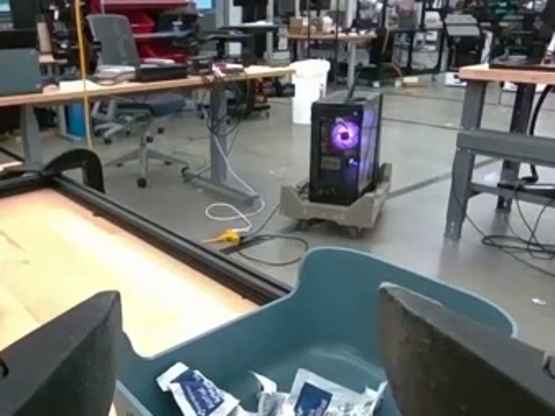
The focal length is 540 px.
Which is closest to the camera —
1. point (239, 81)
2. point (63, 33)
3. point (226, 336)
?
point (226, 336)

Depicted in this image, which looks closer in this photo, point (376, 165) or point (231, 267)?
point (231, 267)

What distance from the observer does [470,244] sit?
9.193 feet

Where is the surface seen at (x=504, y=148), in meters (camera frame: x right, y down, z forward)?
(0.958, -0.253, 2.459)

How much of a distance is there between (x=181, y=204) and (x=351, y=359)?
2.950 m

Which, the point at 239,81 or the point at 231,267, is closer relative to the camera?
the point at 231,267

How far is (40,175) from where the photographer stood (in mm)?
764

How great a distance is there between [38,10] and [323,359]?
4.525m

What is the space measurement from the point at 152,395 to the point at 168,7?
553.7 centimetres

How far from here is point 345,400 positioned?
31.7 cm

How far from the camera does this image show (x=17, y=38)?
2310mm

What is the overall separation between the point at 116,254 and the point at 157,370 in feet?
0.888

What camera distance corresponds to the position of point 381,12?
5.634 m

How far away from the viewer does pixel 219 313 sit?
452mm

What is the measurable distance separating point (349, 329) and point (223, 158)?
10.403 feet

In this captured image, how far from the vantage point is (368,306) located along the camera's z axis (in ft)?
1.237

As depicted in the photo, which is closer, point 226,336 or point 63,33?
point 226,336

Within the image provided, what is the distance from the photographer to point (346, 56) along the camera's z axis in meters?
5.967

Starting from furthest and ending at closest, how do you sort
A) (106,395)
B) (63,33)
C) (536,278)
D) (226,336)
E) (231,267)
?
(63,33) → (536,278) → (231,267) → (226,336) → (106,395)

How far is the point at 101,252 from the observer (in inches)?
21.75

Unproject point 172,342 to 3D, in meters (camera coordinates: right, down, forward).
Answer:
(-0.084, 0.106, 0.407)

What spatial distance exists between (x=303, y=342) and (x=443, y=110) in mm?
5688

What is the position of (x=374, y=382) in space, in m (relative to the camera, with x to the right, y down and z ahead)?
(0.063, 0.117, 0.365)
